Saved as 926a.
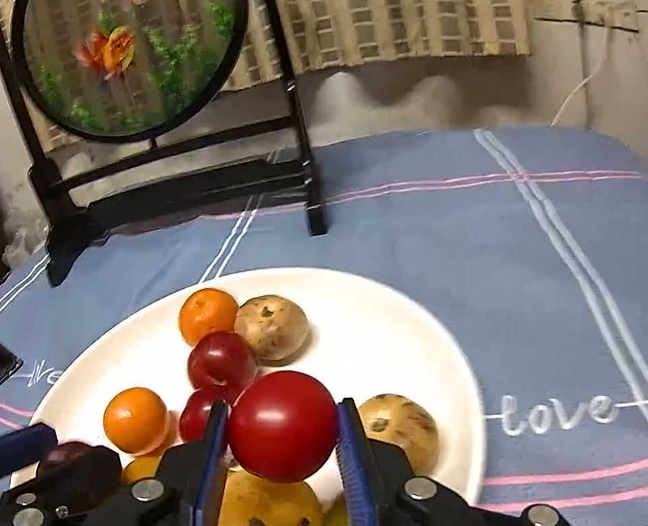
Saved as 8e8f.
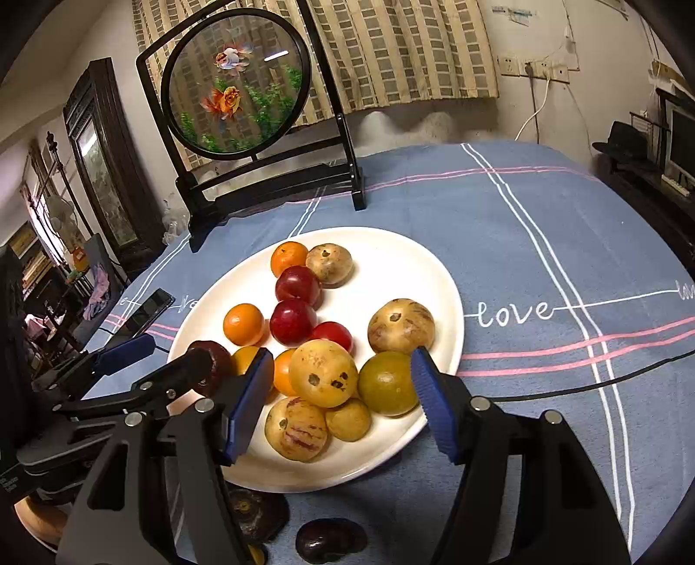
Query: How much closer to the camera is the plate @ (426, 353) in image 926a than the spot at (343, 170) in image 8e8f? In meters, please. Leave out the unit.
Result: 0.222
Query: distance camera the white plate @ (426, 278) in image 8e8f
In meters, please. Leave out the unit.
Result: 0.209
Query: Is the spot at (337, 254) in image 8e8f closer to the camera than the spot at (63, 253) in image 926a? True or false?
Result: True
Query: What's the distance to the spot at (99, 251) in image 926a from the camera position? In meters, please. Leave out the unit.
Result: 0.474
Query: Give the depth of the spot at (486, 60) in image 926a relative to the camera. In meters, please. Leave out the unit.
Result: 0.899
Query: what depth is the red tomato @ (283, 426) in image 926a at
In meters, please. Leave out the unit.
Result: 0.099
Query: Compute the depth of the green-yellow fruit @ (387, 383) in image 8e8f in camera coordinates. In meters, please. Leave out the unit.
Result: 0.134
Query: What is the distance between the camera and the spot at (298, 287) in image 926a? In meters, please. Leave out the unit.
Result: 0.276
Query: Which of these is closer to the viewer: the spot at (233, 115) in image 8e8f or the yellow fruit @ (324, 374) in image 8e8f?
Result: yellow fruit @ (324, 374) in image 8e8f
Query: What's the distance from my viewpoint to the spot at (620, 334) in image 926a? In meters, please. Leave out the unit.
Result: 0.206
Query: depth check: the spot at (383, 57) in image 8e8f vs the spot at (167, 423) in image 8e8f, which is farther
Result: spot at (383, 57) in image 8e8f
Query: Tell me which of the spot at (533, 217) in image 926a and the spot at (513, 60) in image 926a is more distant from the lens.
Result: spot at (513, 60) in image 926a
